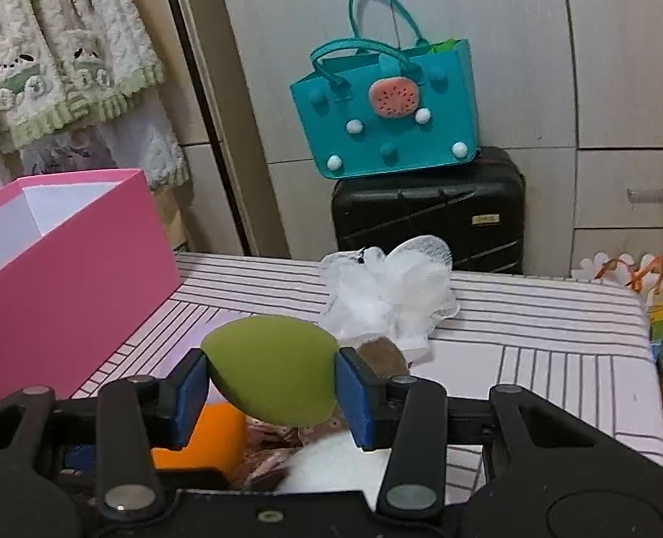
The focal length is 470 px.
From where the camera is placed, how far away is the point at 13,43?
2.475 feet

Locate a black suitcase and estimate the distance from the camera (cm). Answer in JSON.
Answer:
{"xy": [429, 207], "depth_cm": 80.4}

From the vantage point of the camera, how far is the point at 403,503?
5.8cm

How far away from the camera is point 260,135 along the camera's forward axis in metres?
1.058

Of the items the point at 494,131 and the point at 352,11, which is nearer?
the point at 352,11

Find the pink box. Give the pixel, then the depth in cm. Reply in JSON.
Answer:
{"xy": [34, 278], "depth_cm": 26.3}

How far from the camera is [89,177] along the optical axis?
37.8 cm

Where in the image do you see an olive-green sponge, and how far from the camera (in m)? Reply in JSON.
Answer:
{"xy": [273, 377], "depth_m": 0.145}

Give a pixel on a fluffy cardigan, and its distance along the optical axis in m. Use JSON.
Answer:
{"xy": [34, 29], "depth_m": 0.792}

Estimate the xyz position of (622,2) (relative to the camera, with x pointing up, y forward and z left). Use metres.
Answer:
(0.499, 0.689, -0.587)

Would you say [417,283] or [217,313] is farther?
[217,313]

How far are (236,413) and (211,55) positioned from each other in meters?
1.149

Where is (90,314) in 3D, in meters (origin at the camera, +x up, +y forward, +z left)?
(-0.034, 0.310, 0.172)

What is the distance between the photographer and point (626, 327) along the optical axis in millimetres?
274

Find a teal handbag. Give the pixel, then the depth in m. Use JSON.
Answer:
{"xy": [388, 111], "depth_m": 0.755}

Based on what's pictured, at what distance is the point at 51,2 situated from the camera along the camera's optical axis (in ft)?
2.689

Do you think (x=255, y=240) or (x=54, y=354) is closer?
(x=54, y=354)

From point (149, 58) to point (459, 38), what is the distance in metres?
0.715

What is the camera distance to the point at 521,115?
2.909 ft

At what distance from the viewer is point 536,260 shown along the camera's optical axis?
106.0cm

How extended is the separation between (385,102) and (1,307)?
0.655m

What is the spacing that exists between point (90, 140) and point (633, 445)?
1466 millimetres
